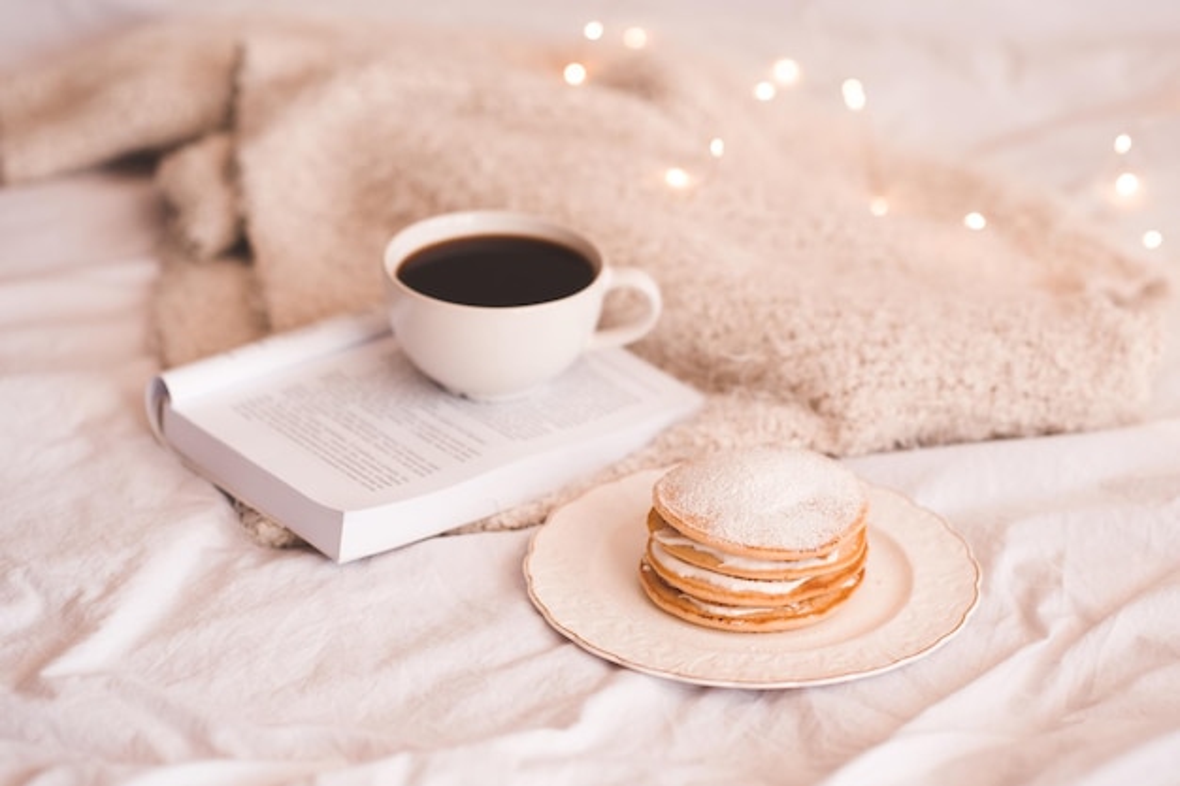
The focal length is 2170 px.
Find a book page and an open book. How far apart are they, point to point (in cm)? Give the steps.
Book page: pixel (415, 423), depth ≈ 94.5 cm
Open book: pixel (393, 432), depth ≈ 93.5 cm
Difference in the image plane ≈ 1.0 cm
Depth difference = 94.5 - 93.5 = 1.0 cm
Distance = √(difference in the image plane² + depth difference²) = √(1.0² + 1.0²) = 1.4 cm
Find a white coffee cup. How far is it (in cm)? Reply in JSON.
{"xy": [504, 300], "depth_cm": 95.0}
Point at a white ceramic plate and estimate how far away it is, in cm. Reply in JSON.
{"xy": [690, 653], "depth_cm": 82.0}
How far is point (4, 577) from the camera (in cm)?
86.5
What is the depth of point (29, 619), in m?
0.847
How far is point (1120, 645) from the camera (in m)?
0.839
